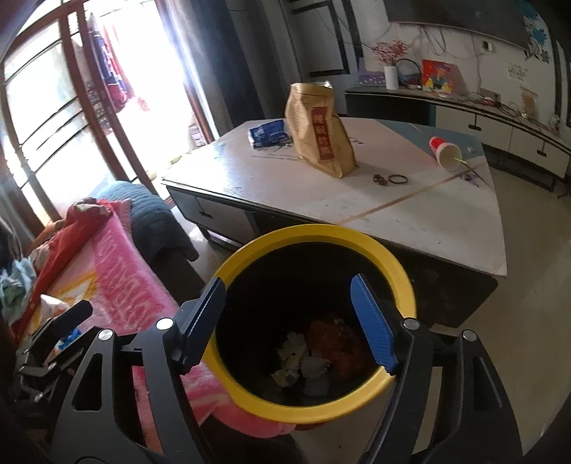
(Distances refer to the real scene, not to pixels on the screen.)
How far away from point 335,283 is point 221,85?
5.744 feet

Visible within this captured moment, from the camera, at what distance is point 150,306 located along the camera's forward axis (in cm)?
23.0

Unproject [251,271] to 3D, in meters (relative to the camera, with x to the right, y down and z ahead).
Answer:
(-0.053, 0.069, 0.334)

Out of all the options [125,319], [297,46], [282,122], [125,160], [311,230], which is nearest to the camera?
[125,319]

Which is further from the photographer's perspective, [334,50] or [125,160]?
[334,50]

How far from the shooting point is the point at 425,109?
1157mm

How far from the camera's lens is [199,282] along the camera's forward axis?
33.61 inches

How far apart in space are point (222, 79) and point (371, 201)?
1.641m

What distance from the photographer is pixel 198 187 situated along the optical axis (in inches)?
29.80

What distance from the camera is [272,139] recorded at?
2.833 ft

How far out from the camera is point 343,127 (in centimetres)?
52.0

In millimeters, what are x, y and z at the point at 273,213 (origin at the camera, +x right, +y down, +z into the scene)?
(-31, -34, 545)

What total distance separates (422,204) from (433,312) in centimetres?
27.3

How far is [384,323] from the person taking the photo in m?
0.074

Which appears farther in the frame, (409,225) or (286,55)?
(286,55)

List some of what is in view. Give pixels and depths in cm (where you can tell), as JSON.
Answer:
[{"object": "yellow-rimmed bin", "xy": [399, 271], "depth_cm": 23.9}, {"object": "reddish-orange wrapper", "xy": [335, 342], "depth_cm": 38.2}, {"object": "red-and-white paper cup", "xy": [444, 149], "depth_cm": 45.8}, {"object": "blue packet", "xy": [267, 132], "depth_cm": 86.2}, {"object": "brown paper bag", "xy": [321, 131], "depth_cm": 49.7}, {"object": "small dark ring", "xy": [397, 180]}]

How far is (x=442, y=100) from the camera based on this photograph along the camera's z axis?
1031 mm

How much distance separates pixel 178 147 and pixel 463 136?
2951 mm
